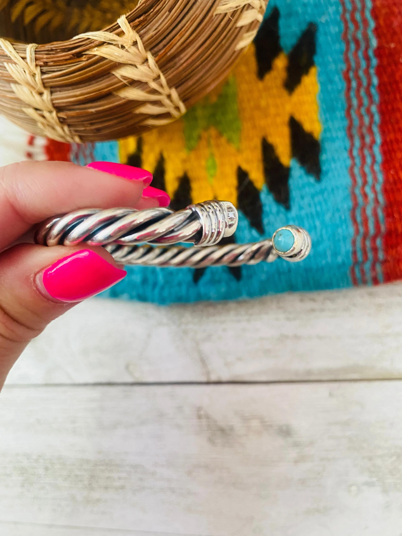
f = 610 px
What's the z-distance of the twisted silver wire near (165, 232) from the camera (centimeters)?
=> Roughly 11.4 cm
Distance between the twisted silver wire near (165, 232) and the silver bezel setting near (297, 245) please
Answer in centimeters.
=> Roughly 3.1 cm
